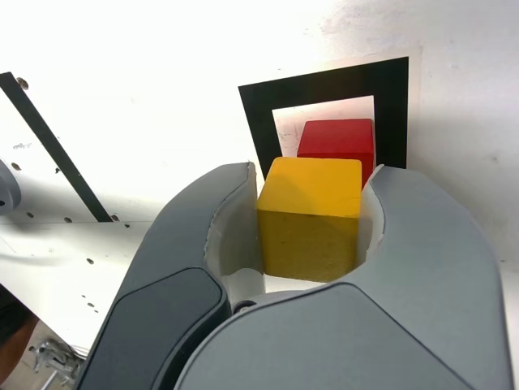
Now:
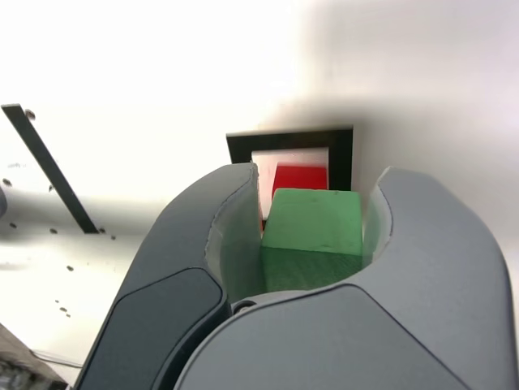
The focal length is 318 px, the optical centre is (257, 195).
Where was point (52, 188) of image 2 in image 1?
[58, 170]
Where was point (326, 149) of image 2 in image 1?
[370, 94]
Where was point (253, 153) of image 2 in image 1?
[274, 112]
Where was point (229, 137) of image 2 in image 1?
[243, 92]
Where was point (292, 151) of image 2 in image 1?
[324, 101]
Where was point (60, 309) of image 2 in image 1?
[88, 304]
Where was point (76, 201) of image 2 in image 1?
[85, 185]
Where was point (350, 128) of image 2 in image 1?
[405, 56]
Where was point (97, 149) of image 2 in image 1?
[96, 119]
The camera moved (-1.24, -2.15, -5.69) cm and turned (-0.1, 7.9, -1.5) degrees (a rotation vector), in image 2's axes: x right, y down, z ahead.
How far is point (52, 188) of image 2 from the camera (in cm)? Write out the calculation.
Same point in image 1: (58, 170)
Lens distortion: small
With the camera's turn undone = (58, 170) rotated by (0.1, -7.9, 1.5) degrees = (-8, 160)
Parallax in x = -8 - 52 = -60 px
Pixels from centre = -8 - 257 = -265 px
Depth = (focal length · move right - pixels from centre · move ahead) / parallax = (318 · (-1.24) - (-265) · (-5.69)) / (-60) = (-394.32 - 1507.85) / (-60) = -1902.17 / (-60) = 31.7 cm
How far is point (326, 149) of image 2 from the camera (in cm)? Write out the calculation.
Same point in image 1: (370, 94)
Lens distortion: small
With the camera's turn undone = (370, 94) rotated by (0.1, -7.9, 1.5) degrees = (325, 100)
Parallax in y = 100 - 149 = -49 px
Pixels from centre = 100 - 195 = -95 px
Depth = (focal length · move down - pixels from centre · move ahead) / parallax = (318 · (-2.15) - (-95) · (-5.69)) / (-49) = (-683.7 - 540.55) / (-49) = -1224.25 / (-49) = 25.0 cm
